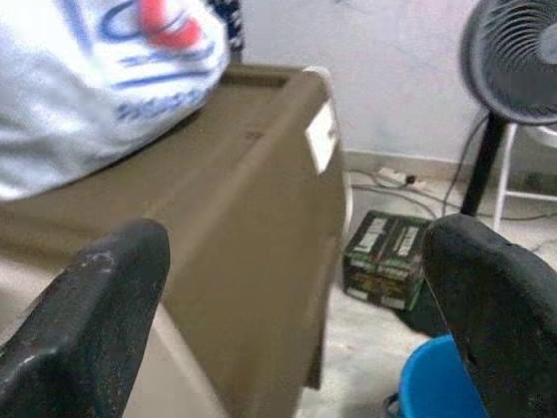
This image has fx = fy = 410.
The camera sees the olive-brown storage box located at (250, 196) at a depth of 0.279 m.
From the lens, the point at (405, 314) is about 1.028 m away.
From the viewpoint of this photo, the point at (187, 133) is 0.359 m away.
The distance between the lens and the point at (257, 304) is 0.281 m.
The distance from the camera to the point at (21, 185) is 0.266 m.
